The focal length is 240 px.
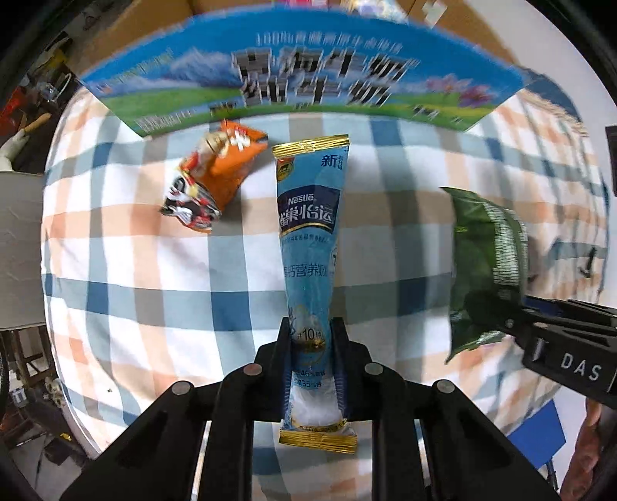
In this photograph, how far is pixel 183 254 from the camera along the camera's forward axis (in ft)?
0.53

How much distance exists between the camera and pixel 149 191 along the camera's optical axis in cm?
15.8

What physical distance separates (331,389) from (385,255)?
110 mm

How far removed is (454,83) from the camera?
0.320 ft

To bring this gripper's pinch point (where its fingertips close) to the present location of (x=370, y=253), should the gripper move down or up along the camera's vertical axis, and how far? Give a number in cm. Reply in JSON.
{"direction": "up", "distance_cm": 4.1}

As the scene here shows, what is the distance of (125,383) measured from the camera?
0.14 meters

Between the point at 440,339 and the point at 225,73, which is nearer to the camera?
the point at 225,73

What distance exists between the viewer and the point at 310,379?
93 millimetres

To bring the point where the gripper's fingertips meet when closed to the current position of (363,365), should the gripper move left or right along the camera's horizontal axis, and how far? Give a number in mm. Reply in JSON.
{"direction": "right", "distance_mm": 19}

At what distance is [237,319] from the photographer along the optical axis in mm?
162

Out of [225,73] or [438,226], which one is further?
[438,226]

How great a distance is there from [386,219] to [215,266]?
133 millimetres

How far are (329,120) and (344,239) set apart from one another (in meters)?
0.10

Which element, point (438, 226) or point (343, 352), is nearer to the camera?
point (343, 352)

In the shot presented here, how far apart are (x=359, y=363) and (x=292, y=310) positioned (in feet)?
0.11

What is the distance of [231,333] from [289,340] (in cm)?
8.5

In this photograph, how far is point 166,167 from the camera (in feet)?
0.52

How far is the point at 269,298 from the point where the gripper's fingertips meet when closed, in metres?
0.05

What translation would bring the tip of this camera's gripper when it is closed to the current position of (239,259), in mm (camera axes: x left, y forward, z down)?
(51, 34, -36)

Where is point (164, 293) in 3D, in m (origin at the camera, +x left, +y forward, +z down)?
(0.112, 0.156, 0.025)

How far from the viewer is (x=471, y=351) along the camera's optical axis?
181 millimetres

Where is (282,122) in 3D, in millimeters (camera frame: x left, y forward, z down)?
(21, 160, -107)

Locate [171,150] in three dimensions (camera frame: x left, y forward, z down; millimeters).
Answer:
(116, 157, -93)

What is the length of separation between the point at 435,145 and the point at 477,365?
222 mm

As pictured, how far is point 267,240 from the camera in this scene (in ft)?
0.55
